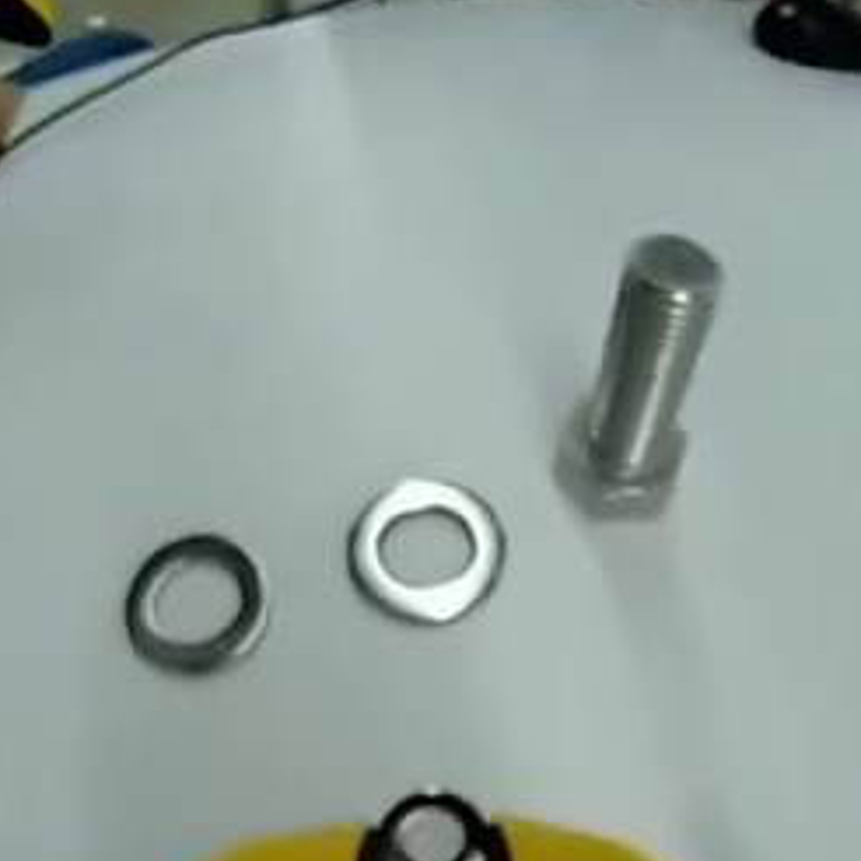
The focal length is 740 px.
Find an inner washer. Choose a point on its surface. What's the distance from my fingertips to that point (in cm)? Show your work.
Where the fingertips would meet: at (422, 841), depth ≈ 12.5 cm
Inner washer: at (442, 600), depth ≈ 16.4 cm
Ahead = object depth − fingertip depth = 16.4 − 12.5 = 3.9 cm
Right of the fingertips ≈ 0.5 cm
Down from the fingertips ≈ -4.0 cm
Distance = √(ahead² + right² + down²) = √(3.9² + 0.5² + (-4.0)²) = 5.6 cm
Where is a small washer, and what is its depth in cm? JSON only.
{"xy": [187, 554], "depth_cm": 17.5}
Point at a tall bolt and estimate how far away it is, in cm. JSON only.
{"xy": [624, 449], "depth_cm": 16.0}
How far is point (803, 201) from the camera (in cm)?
24.5
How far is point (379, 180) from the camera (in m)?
0.26
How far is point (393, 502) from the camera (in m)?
0.18
